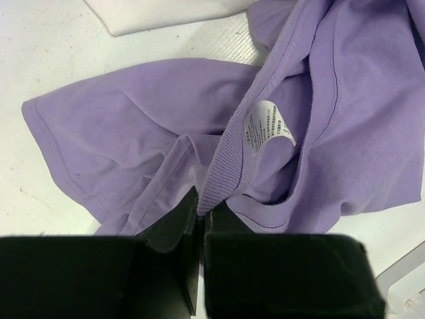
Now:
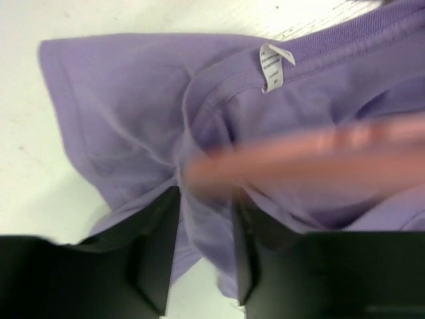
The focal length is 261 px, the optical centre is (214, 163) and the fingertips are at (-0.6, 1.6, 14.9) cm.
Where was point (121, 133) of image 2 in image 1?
[90, 151]
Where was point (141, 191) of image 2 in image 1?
[120, 199]
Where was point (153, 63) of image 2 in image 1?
[101, 94]
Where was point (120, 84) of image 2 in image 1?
[81, 115]
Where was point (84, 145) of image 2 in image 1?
[66, 170]
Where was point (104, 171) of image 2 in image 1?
[86, 188]
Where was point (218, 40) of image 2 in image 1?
[140, 68]
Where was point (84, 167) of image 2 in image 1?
[70, 188]
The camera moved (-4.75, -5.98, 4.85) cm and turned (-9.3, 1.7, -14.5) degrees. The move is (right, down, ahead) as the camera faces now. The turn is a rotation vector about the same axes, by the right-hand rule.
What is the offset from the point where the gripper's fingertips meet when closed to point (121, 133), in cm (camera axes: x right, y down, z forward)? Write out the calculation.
Match in image 1: (90, 151)
Lens distortion: small
With the camera's turn undone = (90, 151) rotated by (9.3, -1.7, 14.5) degrees = (89, 74)
Parallax in y = 74 - 133 = -59 px
Pixels from centre = 74 - 163 = -89 px
Depth = (focal length · move down - pixels from centre · move ahead) / parallax = (261 · (-5.98) - (-89) · 4.85) / (-59) = (-1560.78 - (-431.65)) / (-59) = -1129.13 / (-59) = 19.1 cm
Right of the camera = (x - centre x) · depth / focal length = (121 - 214) · 19.1 / 261 = -6.8 cm
Down from the camera = (y - centre y) · depth / focal length = (133 - 163) · 19.1 / 261 = -2.2 cm
From the fingertips = (right, down, depth) - fingertips = (-6.8, -2.2, 19.1) - (-0.6, 1.6, 14.9) = (-6.2, -3.8, 4.2) cm
If I closed now, would that point be between the fingertips? no
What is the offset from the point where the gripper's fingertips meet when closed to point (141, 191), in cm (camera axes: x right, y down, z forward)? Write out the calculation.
Match in image 1: (120, 199)
Lens distortion: small
With the camera's turn undone = (120, 199) rotated by (9.3, -1.7, 14.5) degrees = (111, 131)
Parallax in y = 131 - 191 = -60 px
Pixels from centre = 131 - 163 = -32 px
Depth = (focal length · move down - pixels from centre · move ahead) / parallax = (261 · (-5.98) - (-32) · 4.85) / (-60) = (-1560.78 - (-155.2)) / (-60) = -1405.58 / (-60) = 23.4 cm
Right of the camera = (x - centre x) · depth / focal length = (141 - 214) · 23.4 / 261 = -6.5 cm
Down from the camera = (y - centre y) · depth / focal length = (191 - 163) · 23.4 / 261 = 2.5 cm
From the fingertips = (right, down, depth) - fingertips = (-6.5, 2.5, 23.4) - (-0.6, 1.6, 14.9) = (-5.9, 0.9, 8.5) cm
If I closed now, would that point be between the fingertips? no
